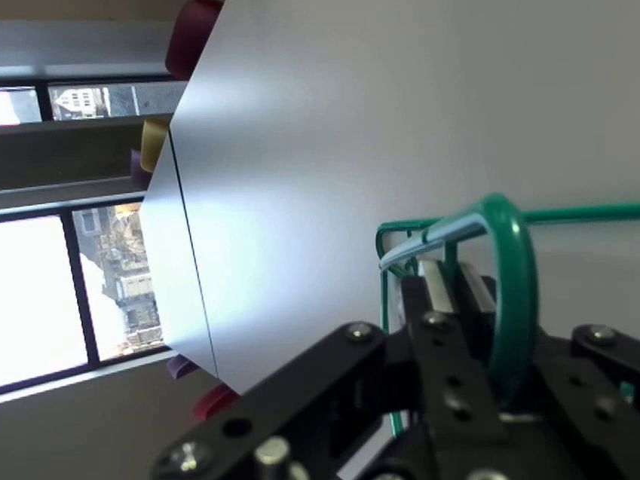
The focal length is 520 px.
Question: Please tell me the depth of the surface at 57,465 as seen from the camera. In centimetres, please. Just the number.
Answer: 292.5

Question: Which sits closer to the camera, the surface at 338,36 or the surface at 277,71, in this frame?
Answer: surface at 338,36

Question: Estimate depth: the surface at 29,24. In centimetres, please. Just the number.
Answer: 250.8

